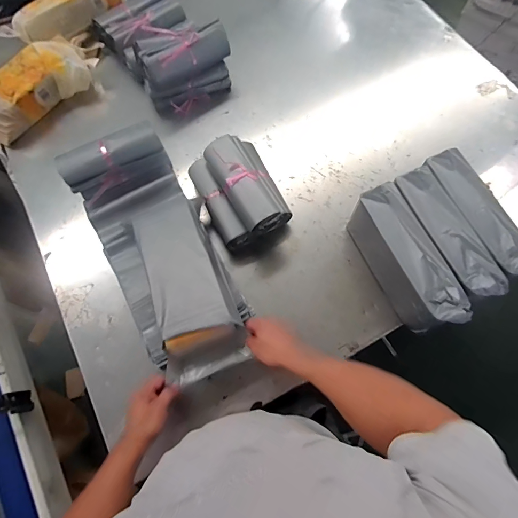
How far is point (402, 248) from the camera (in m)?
0.701
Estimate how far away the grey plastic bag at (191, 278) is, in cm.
72.0
